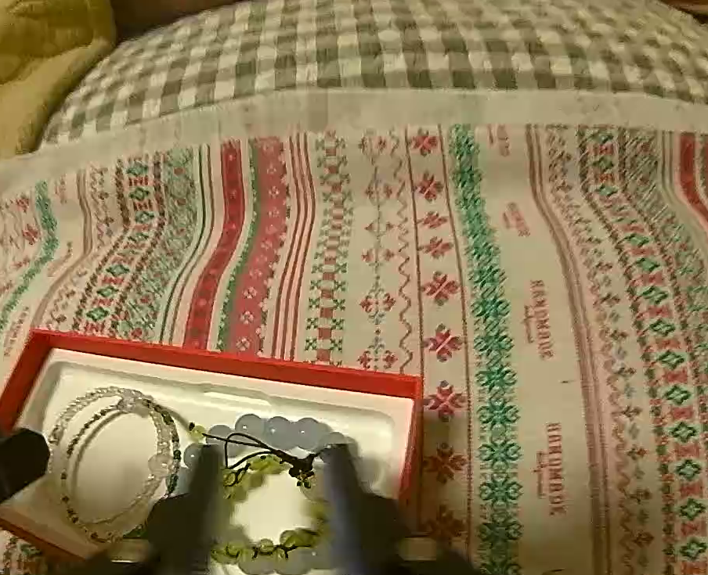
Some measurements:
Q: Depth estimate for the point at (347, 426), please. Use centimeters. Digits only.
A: 17.1
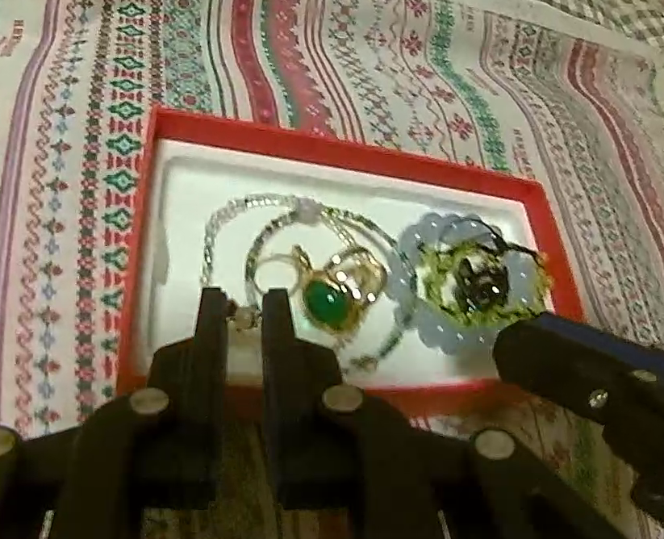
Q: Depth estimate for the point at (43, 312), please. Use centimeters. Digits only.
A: 15.9
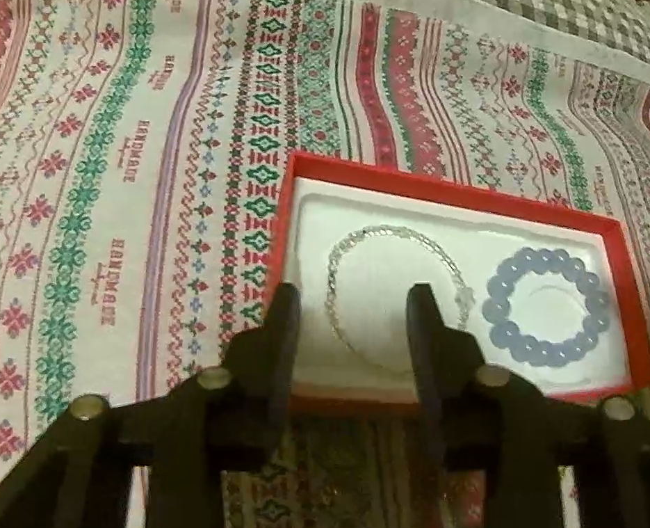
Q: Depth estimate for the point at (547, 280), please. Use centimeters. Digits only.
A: 18.5
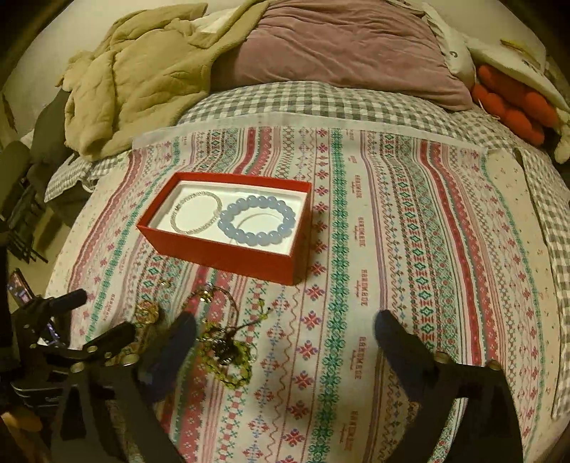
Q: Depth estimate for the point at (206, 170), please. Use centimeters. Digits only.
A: 33.2
